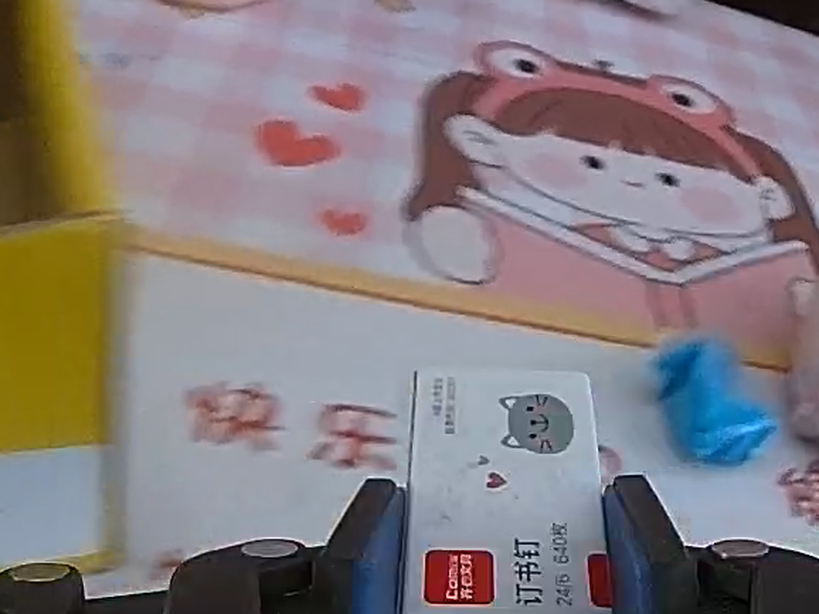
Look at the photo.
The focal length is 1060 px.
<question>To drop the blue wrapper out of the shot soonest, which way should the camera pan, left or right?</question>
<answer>left</answer>
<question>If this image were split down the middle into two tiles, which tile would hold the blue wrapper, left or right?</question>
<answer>right</answer>
